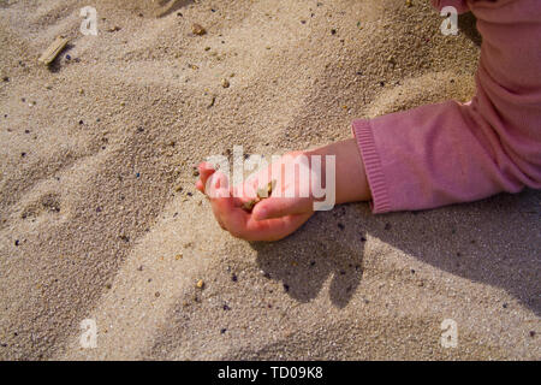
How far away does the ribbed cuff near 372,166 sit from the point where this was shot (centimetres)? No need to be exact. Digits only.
37

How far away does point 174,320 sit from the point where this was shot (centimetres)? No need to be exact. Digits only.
35

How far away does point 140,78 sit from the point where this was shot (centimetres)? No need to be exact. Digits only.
44

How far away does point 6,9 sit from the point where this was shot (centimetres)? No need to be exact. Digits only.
51

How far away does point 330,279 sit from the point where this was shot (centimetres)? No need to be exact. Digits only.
36

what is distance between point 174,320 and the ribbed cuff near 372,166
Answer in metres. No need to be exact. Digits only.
0.16

